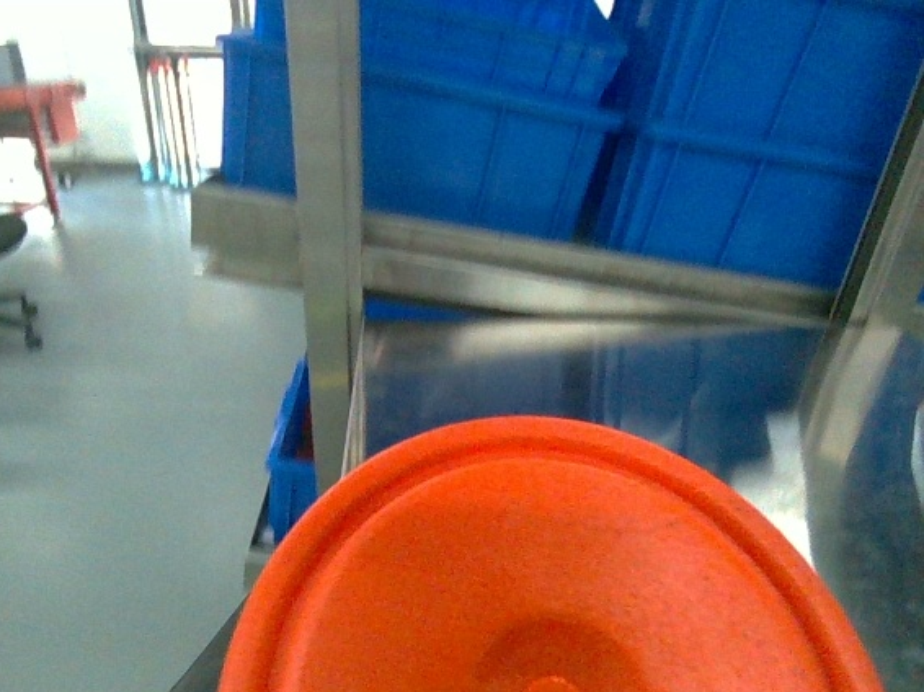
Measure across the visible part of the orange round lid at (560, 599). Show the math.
Actual span ≈ 6.8 cm
Opposite edges: (247, 599), (835, 599)
Span in pixels = 835 - 247 = 588 px
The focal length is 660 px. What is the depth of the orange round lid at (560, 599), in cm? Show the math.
Depth = focal length · actual span / span in pixels = 660 · 6.8 / 588 = 7.6 cm
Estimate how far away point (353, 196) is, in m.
0.674
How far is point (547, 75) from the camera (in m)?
0.751
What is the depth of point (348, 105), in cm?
62.9
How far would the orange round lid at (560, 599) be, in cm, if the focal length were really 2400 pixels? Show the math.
Depth = focal length · actual span / span in pixels = 2400 · 6.8 / 588 = 27.8 cm
